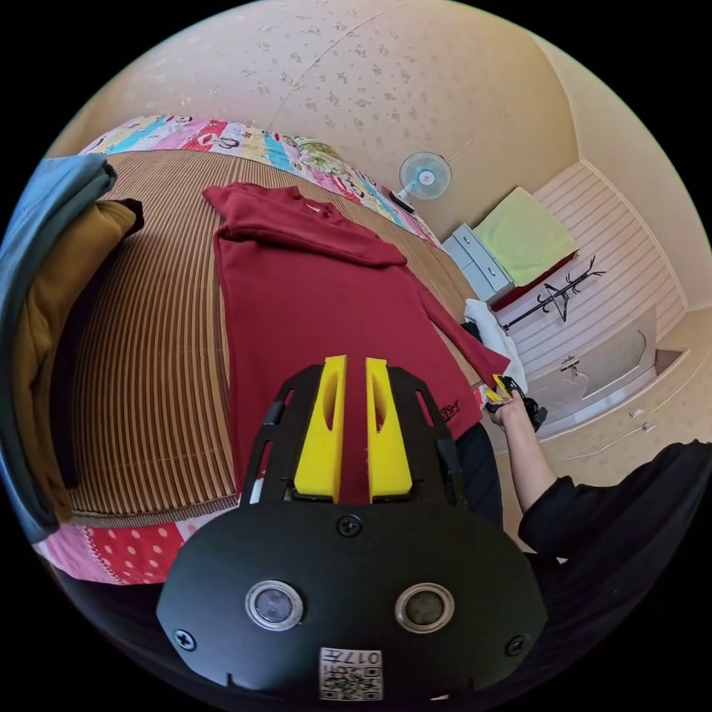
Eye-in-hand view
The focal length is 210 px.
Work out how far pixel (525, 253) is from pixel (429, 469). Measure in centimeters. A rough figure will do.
298 centimeters.
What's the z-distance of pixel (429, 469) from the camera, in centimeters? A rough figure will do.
7 centimeters.
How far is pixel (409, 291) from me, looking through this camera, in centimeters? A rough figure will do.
56 centimeters.
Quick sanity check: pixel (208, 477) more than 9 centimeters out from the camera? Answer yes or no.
Yes.
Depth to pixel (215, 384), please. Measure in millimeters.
197 millimeters.
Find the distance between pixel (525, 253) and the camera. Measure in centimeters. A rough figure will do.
182 centimeters.
